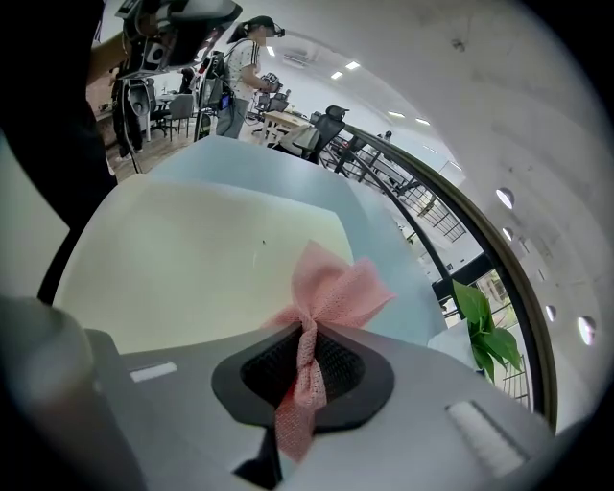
[INFO] closer to camera (pixel (352, 238) vs pixel (347, 189)): Pixel (352, 238)
[INFO] distant one of pixel (284, 163), pixel (304, 142): Pixel (304, 142)
[INFO] pixel (191, 150) z distance from camera: 31.0 cm
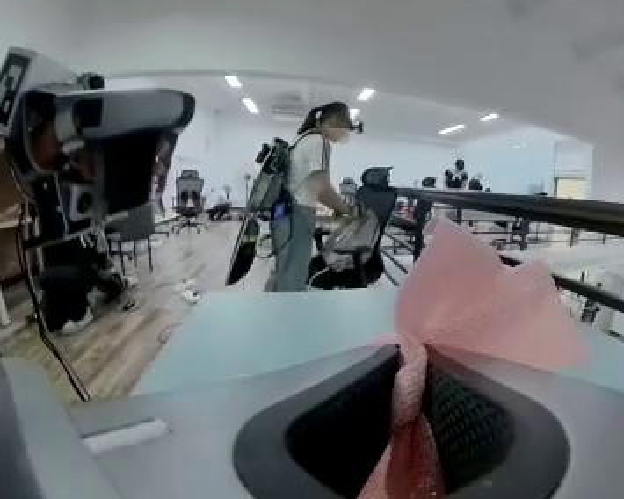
[INFO] closer to camera (pixel (377, 297) vs pixel (181, 187)): Pixel (377, 297)
[INFO] distant one of pixel (174, 252), pixel (348, 2): Pixel (174, 252)
[INFO] pixel (478, 18) z distance from camera: 224.4 cm
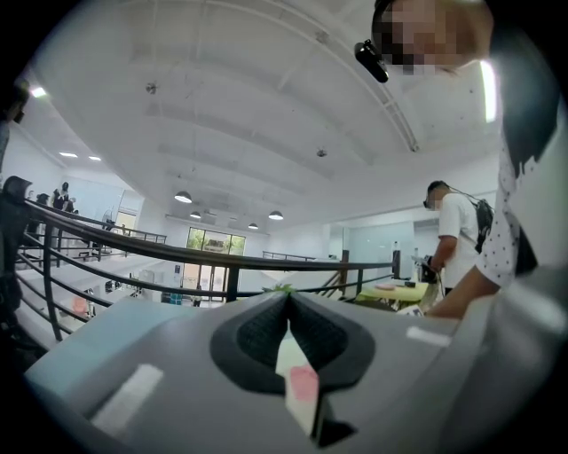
[INFO] closer to camera (pixel (370, 245) vs pixel (356, 116)): Pixel (356, 116)
[INFO] distant one of pixel (318, 167), pixel (201, 243): Pixel (201, 243)
[INFO] pixel (391, 186) z distance from camera: 286.6 cm
